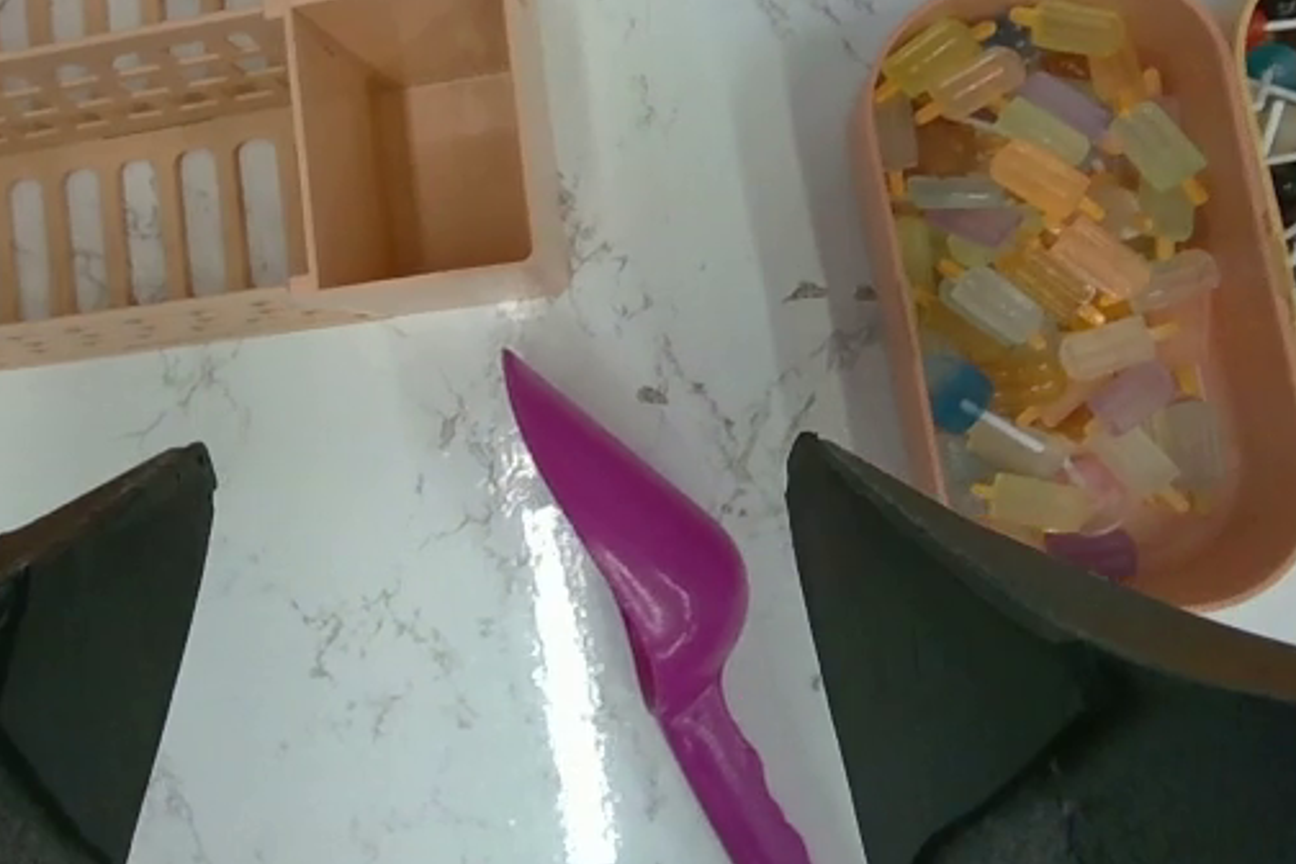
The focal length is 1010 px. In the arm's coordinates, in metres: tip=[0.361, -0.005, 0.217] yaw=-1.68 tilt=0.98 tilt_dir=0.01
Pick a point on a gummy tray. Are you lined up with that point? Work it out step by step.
Gummy tray: pixel (1215, 559)
Going straight down, the gripper lands at: (595, 439)
Gap right in the image ≈ 0.183 m
Gap up in the image ≈ -0.036 m
Image right, in the arm's axes = (cos(yaw), sin(yaw)) = (cos(-1.68), sin(-1.68)) = (-0.109, -0.994)
Image up, in the arm's axes = (-sin(yaw), cos(yaw)) = (0.994, -0.109)
Move = gap right × image right + gap up × image up = 0.183 × (-0.109, -0.994) + (-0.036) × (0.994, -0.109) = (-0.056, -0.178) m
New position = tip + move = (0.361, -0.005) + (-0.056, -0.178) = (0.305, -0.183) m
Distance to move = √((-0.056)² + (-0.178)²) = 0.187 m
Lined up (within 0.02 m)? 0.187 ≥ 0.02, so no
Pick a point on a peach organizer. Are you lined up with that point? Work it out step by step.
Peach organizer: pixel (111, 39)
Going straight down, the gripper lands at: (595, 439)
Gap right in the image ≈ -0.135 m
Gap up in the image ≈ 0.116 m
Image right, in the arm's axes = (cos(yaw), sin(yaw)) = (cos(-1.68), sin(-1.68)) = (-0.109, -0.994)
Image up, in the arm's axes = (-sin(yaw), cos(yaw)) = (0.994, -0.109)
Move = gap right × image right + gap up × image up = -0.135 × (-0.109, -0.994) + 0.116 × (0.994, -0.109) = (0.130, 0.122) m
New position = tip + move = (0.361, -0.005) + (0.130, 0.122) = (0.491, 0.117) m
Distance to move = √(0.130² + 0.122²) = 0.178 m
Lined up (within 0.02 m)? 0.178 ≥ 0.02, so no
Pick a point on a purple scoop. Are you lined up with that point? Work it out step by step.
Purple scoop: pixel (672, 567)
Going straight down, the gripper lands at: (595, 439)
Gap right in the image ≈ 0.023 m
Gap up in the image ≈ -0.038 m
Image right, in the arm's axes = (cos(yaw), sin(yaw)) = (cos(-1.68), sin(-1.68)) = (-0.109, -0.994)
Image up, in the arm's axes = (-sin(yaw), cos(yaw)) = (0.994, -0.109)
Move = gap right × image right + gap up × image up = 0.023 × (-0.109, -0.994) + (-0.038) × (0.994, -0.109) = (-0.040, -0.019) m
New position = tip + move = (0.361, -0.005) + (-0.040, -0.019) = (0.321, -0.024) m
Distance to move = √((-0.040)² + (-0.019)²) = 0.044 m
Lined up (within 0.02 m)? 0.044 ≥ 0.02, so no
